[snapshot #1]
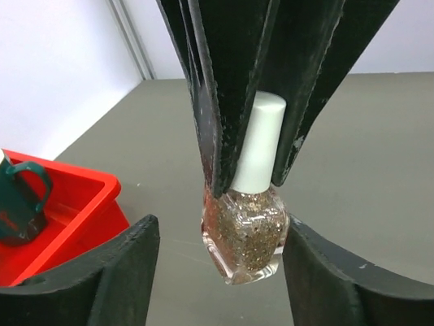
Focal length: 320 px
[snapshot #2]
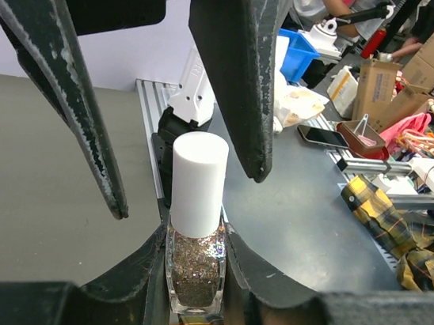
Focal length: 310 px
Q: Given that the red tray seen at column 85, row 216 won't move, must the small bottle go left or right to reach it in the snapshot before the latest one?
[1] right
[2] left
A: 2
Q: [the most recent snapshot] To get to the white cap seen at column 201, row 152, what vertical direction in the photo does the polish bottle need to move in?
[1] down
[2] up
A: 2
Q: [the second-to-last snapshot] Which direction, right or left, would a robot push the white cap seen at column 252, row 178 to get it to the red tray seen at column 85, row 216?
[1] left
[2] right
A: 1
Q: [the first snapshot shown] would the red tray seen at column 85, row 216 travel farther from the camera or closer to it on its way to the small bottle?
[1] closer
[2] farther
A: 1
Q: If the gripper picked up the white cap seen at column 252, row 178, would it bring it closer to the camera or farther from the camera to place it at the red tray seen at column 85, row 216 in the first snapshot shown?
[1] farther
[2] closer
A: 1
